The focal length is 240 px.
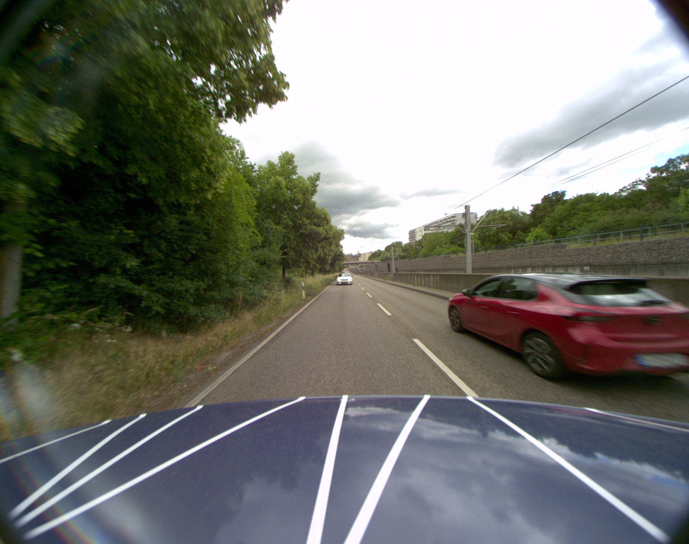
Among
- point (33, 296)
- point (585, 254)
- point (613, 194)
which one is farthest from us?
point (613, 194)

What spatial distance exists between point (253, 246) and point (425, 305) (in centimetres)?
777

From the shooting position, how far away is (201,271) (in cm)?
584

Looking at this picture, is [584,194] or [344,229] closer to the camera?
[344,229]

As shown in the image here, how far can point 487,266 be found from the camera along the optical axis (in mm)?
26189

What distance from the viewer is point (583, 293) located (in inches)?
114

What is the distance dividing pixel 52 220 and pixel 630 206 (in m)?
53.1

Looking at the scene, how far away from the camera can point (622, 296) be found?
8.09ft

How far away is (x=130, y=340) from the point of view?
5.06m

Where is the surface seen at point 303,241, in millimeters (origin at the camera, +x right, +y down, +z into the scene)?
(-2926, -2286, 16890)

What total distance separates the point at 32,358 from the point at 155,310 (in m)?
1.83

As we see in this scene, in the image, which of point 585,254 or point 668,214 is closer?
point 585,254

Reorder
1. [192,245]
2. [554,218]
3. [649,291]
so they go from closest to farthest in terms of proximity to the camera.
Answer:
[649,291] → [192,245] → [554,218]

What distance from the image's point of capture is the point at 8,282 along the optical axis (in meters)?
3.20

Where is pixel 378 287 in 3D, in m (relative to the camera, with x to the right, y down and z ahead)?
(3.10, 1.20, 23.31)

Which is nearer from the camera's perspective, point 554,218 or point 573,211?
point 573,211

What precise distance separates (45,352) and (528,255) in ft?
85.4

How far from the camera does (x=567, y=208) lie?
41706 mm

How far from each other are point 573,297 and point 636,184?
162ft

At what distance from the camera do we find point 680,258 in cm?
1102

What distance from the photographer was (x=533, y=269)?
19.1 metres

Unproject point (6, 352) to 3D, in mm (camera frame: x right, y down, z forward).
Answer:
(-4267, 980, 3043)

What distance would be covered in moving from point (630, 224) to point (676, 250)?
101 feet
